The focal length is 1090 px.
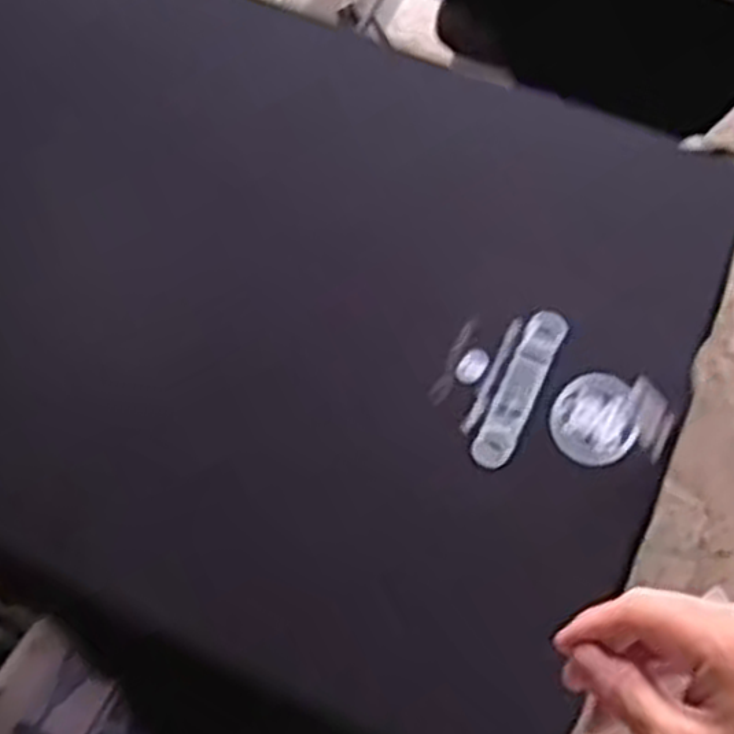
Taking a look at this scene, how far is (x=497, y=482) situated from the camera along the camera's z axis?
620 mm

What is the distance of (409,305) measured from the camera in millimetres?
698

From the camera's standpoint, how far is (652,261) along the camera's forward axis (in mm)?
655

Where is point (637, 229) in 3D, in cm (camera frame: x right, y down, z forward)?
(16.7, -8.5, 66.4)

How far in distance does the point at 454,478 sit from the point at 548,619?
0.093m

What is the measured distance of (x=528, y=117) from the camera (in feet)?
2.341

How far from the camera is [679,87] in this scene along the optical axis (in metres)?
0.775

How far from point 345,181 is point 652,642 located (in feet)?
1.271

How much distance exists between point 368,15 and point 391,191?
0.954m

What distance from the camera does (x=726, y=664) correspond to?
0.456m

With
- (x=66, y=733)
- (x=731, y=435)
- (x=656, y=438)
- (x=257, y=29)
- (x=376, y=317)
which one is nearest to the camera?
(x=656, y=438)

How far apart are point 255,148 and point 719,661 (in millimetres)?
470

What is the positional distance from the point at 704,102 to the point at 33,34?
0.493m

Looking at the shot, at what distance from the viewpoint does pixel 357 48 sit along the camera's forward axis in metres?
0.755

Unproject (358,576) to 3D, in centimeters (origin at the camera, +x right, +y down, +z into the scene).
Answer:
(-0.4, 11.6, 62.7)

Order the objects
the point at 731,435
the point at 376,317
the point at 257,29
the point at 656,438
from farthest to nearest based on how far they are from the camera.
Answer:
1. the point at 731,435
2. the point at 257,29
3. the point at 376,317
4. the point at 656,438

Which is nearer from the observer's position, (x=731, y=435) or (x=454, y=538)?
(x=454, y=538)

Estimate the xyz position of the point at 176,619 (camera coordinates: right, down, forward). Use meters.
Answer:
(-0.100, 0.132, 0.603)

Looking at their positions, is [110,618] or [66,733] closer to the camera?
[110,618]

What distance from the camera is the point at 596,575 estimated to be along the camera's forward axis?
1.969 ft

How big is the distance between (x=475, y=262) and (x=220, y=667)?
28.2cm

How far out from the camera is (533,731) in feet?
1.795

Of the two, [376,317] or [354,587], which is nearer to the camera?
[354,587]
